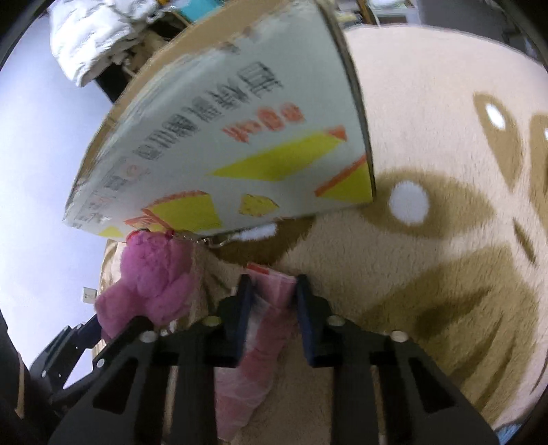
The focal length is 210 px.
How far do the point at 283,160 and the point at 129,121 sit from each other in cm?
5.4

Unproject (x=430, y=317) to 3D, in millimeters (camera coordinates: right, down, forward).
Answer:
(84, 48, 82)

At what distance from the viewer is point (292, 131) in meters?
0.059

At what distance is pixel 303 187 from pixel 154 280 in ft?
0.360

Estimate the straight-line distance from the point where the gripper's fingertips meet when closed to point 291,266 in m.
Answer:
0.016

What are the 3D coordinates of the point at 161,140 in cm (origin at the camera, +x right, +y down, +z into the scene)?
(-3.5, -2.7, 5.6)

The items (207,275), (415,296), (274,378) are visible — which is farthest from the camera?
(207,275)

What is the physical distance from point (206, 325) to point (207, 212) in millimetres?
63

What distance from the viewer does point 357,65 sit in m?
0.158

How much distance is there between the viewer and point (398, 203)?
0.357 ft

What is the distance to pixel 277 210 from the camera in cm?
11.8

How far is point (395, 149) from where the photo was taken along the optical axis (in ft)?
0.387

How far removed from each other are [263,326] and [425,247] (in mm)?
100

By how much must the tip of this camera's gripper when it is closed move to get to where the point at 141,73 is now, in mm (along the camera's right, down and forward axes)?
(-128, -185, 4)

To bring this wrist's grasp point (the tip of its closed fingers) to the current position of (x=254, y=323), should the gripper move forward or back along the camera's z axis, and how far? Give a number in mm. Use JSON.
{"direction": "back", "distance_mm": 21}

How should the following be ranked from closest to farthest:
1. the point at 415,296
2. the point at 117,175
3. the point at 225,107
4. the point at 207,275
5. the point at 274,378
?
the point at 225,107
the point at 117,175
the point at 415,296
the point at 274,378
the point at 207,275

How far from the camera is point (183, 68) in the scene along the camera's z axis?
34mm

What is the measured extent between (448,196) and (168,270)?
184mm

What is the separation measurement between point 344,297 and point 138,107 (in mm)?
125

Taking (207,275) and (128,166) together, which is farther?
(207,275)

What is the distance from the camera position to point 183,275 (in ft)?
0.434

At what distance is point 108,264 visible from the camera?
318 mm

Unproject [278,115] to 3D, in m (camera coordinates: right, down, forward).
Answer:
(0.001, -0.031, 0.053)

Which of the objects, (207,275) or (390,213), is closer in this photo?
(390,213)

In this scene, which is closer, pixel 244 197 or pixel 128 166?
pixel 128 166

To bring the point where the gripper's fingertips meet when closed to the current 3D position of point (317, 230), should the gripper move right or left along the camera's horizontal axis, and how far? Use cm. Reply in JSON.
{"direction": "right", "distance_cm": 2.6}

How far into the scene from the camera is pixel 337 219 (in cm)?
12.5
